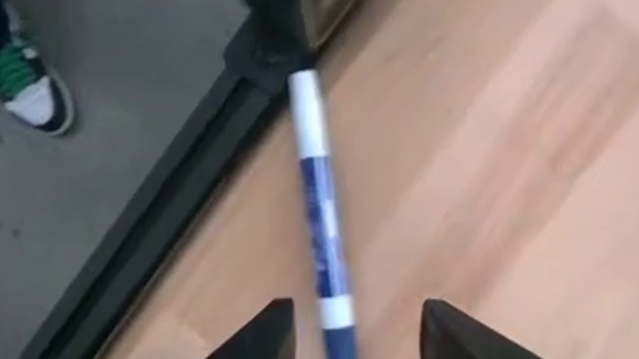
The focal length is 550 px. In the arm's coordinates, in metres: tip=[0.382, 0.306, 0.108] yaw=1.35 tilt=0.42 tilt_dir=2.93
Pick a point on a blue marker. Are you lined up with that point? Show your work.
Blue marker: pixel (326, 259)
Going straight down, the gripper lands at: (338, 317)
Offset right in the picture ≈ -0.005 m
Offset up in the picture ≈ 0.020 m
Picture right, in the arm's axes = (cos(yaw), sin(yaw)) = (cos(1.35), sin(1.35)) = (0.219, 0.976)
Picture up, in the arm's axes = (-sin(yaw), cos(yaw)) = (-0.976, 0.219)
Move = offset right × picture right + offset up × picture up = -0.005 × (0.219, 0.976) + 0.020 × (-0.976, 0.219) = (-0.021, 0.000) m
Goal = tip + move = (0.382, 0.306) + (-0.021, 0.000) = (0.361, 0.306) m
Length of the move = √((-0.021)² + 0.000²) = 0.021 m
Lined up (within 0.02 m)? 0.021 ≥ 0.02, so no
